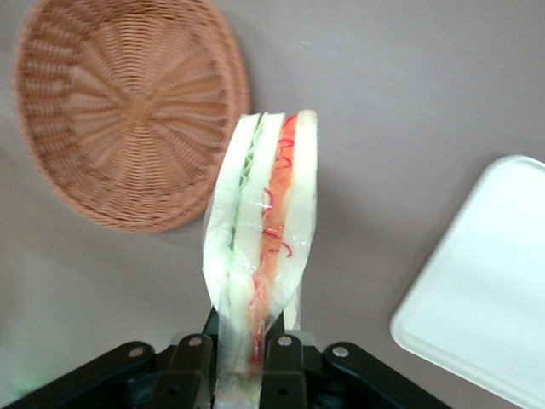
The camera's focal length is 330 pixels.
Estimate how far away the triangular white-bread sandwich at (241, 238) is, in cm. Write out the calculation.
Real span ≈ 4.8 cm
Opposite edges: (205, 235), (309, 245)
Span in pixels = √((309 − 205)² + (245 − 235)²) = 104 px
Depth = focal length × real span / span in pixels = 330 × 4.8 / 104 = 15.2 cm
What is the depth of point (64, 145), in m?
0.427
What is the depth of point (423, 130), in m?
0.367
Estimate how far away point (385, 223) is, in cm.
39.8
